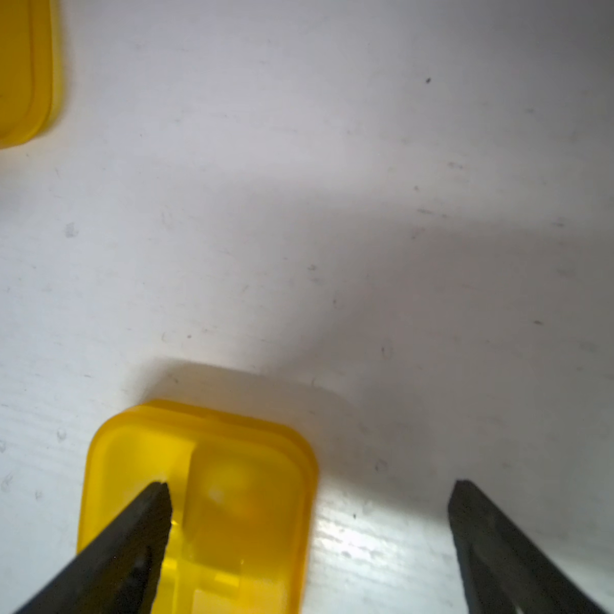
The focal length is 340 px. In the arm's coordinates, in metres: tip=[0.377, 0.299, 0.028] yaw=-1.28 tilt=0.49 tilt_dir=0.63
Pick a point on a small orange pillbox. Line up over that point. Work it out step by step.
Small orange pillbox: pixel (238, 510)
Where the gripper would land: (323, 469)
Error right in the picture ~ -0.023 m
Error up in the picture ~ -0.006 m
Picture right, in the arm's axes = (cos(yaw), sin(yaw)) = (cos(-1.28), sin(-1.28)) = (0.287, -0.958)
Picture up, in the arm's axes = (-sin(yaw), cos(yaw)) = (0.958, 0.287)
Move = error right * picture right + error up * picture up = -0.023 * (0.287, -0.958) + (-0.006) * (0.958, 0.287) = (-0.012, 0.020) m
Target = tip + move = (0.377, 0.299) + (-0.012, 0.020) = (0.365, 0.319) m
Length of the move = sqrt((-0.012)**2 + 0.020**2) = 0.023 m
Already lined up (within 0.02 m)? 0.023 >= 0.02, so no
